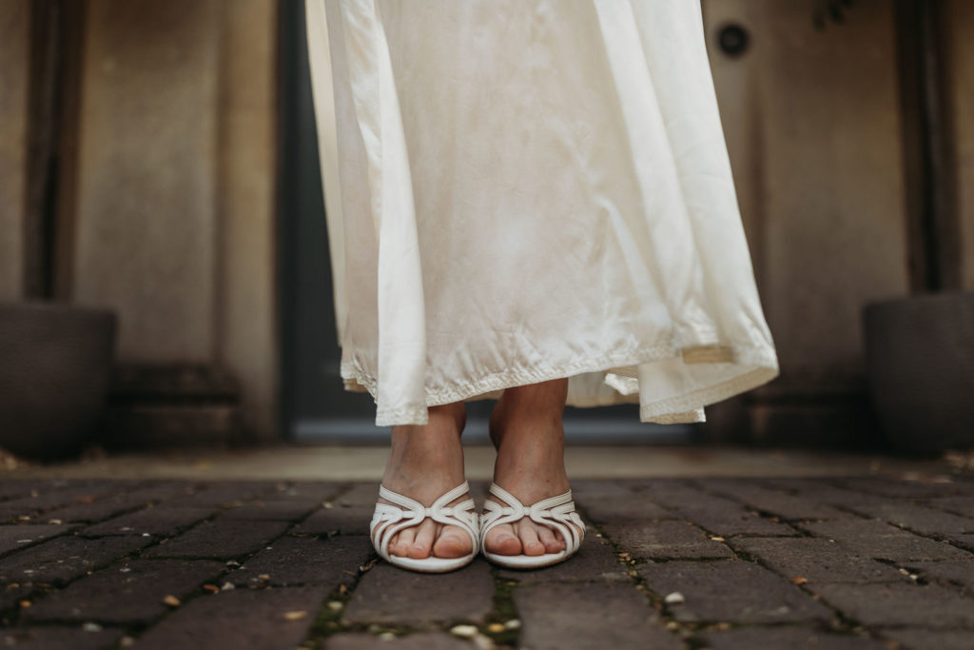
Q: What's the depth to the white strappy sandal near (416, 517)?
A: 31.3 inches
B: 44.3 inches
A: A
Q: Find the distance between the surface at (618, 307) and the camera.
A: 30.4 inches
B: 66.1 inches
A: A
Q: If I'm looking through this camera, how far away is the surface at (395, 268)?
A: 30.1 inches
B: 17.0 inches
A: A
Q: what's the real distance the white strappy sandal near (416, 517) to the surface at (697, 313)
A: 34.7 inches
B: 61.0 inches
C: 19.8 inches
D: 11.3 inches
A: D
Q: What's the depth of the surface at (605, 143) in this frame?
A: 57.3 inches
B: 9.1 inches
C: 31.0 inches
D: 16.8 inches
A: C
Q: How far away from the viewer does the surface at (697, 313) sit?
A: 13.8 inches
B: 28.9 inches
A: B
